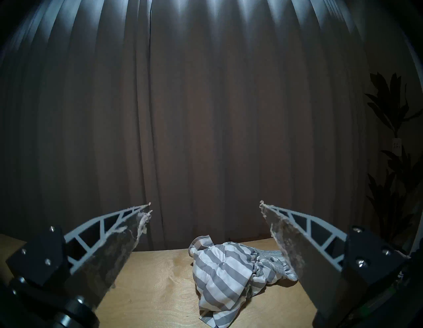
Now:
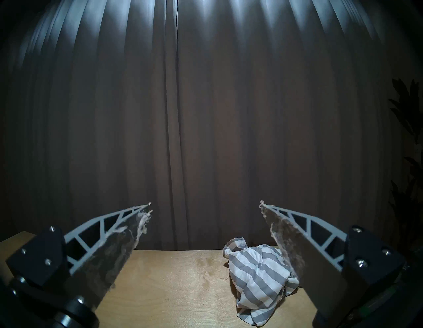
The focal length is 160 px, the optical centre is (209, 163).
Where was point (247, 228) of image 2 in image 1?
[224, 224]
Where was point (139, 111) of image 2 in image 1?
[108, 106]
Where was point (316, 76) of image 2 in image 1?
[290, 71]
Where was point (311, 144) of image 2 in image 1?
[285, 139]
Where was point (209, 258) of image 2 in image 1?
[176, 258]
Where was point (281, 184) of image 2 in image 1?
[256, 179]
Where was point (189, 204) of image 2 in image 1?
[164, 202]
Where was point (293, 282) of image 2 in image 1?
[259, 281]
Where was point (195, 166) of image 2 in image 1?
[169, 163]
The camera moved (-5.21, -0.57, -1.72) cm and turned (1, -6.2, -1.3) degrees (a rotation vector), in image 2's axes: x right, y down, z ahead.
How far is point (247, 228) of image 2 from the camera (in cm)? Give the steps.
In image 1: (224, 224)
Lens distortion: small
Without the rotation = (224, 224) rotated by (-1, 6.2, 1.3) degrees = (240, 229)
Shift in x = 240 - 247 = -7 px, too small to triangulate
Estimated depth ≈ 104.7 cm
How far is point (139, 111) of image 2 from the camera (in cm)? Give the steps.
In image 1: (108, 106)
Lens distortion: too large to triangulate
Estimated depth ≈ 95.1 cm
